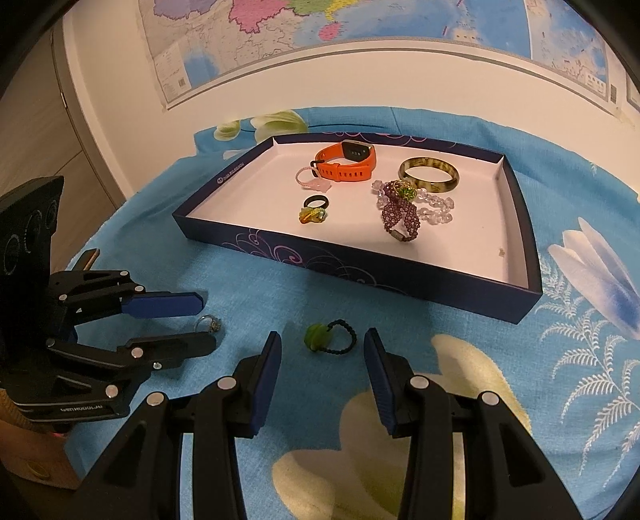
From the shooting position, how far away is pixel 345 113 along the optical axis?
30.7cm

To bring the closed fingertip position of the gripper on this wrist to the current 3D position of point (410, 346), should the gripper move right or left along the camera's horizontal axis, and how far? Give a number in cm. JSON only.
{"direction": "right", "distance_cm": 4.6}

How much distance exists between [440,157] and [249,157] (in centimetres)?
22.9

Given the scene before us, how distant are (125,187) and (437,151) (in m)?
1.42

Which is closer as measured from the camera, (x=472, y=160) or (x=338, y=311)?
(x=338, y=311)

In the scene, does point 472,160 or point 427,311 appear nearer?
point 427,311

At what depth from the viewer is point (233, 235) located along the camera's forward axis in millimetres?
177

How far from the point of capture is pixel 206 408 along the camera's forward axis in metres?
0.06

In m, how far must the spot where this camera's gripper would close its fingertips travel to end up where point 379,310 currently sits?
0.04

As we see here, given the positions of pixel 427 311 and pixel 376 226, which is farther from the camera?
pixel 376 226

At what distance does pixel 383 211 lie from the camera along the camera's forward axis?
0.18 meters

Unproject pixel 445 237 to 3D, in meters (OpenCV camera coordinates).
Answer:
(0.091, -0.029, 0.163)

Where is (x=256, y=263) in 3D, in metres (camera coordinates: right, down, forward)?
(-0.050, -0.010, 0.183)

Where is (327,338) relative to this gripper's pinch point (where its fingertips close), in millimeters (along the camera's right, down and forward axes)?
(2, -4, -1)

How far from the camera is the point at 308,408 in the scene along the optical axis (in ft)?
0.36

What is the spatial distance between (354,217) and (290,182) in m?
0.10

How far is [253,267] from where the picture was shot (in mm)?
181

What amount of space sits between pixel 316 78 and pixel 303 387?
407mm

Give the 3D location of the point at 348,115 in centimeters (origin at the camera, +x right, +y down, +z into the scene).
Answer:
(3.9, -24.0, 30.6)

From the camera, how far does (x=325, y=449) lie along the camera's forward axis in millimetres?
95

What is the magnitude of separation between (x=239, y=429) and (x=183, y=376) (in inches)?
3.64

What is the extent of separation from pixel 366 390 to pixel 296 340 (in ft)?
0.16

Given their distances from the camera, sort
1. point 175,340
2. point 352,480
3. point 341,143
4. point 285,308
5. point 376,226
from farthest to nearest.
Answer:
point 341,143 > point 376,226 > point 285,308 > point 175,340 > point 352,480

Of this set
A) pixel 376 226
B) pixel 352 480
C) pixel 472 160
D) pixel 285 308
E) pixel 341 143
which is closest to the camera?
pixel 352 480

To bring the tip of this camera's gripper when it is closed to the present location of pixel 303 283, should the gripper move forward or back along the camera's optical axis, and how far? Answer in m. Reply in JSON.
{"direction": "forward", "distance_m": 0.032}

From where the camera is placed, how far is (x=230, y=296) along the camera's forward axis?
167 millimetres

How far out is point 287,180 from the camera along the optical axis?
0.26m
